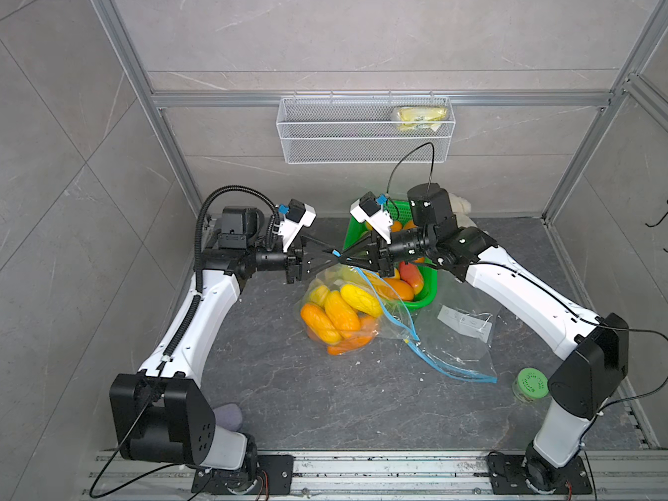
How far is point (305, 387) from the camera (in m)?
0.875
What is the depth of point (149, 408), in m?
0.469
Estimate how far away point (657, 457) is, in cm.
78.7
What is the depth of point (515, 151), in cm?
107.8
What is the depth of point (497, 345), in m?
0.938
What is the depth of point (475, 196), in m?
1.174
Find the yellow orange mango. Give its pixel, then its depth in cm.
(316, 319), 83.5 cm
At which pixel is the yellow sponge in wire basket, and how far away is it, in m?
(408, 117), 0.869 m
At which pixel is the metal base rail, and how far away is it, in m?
(138, 488), 0.751 m
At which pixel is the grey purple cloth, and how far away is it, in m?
(230, 416), 0.804 m
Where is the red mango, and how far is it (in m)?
(410, 274), 1.022 m
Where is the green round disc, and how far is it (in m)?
(536, 381), 0.832 m
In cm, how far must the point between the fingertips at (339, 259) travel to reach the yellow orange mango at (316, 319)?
20.6
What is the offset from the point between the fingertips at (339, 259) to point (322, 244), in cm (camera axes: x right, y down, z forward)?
-3.5, -3.0, 3.1
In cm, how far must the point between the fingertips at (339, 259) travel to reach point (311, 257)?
6.0
